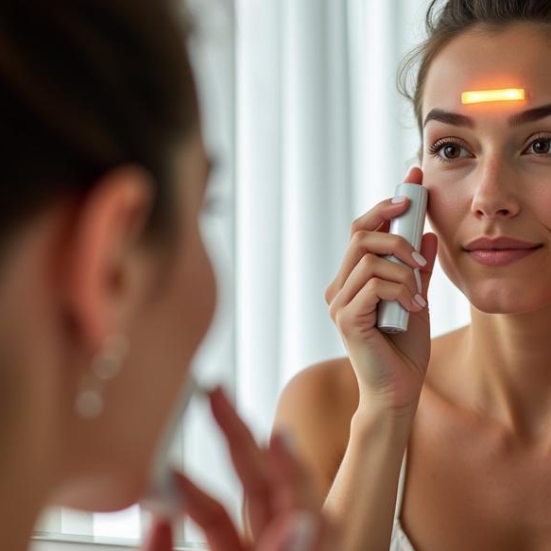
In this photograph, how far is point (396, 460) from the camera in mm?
940

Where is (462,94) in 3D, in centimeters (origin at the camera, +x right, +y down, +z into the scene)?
(14, -14, 92)

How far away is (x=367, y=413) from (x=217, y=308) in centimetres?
46

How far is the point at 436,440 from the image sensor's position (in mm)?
938

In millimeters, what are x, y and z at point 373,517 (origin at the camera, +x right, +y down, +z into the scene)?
(77, 190, 938)

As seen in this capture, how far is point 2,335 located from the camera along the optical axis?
0.41 m

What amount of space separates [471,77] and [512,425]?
0.87 ft

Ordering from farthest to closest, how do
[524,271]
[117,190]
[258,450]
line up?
[524,271]
[258,450]
[117,190]

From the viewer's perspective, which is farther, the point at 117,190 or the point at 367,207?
the point at 367,207

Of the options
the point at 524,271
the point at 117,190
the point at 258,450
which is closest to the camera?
the point at 117,190

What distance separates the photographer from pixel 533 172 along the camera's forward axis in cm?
88

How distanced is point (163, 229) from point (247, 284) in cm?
58

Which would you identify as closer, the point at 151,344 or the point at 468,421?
the point at 151,344

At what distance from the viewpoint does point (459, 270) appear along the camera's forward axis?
92 cm

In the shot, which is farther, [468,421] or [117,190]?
[468,421]

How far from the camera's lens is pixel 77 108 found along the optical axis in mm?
410

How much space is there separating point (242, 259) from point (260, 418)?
0.14 meters

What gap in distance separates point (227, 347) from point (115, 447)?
56 cm

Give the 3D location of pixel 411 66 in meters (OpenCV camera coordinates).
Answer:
(0.11, -0.17, 0.97)

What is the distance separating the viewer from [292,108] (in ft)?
3.45

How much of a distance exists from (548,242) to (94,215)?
21.2 inches

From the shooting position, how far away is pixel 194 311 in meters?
0.49

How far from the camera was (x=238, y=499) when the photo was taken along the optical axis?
103 cm
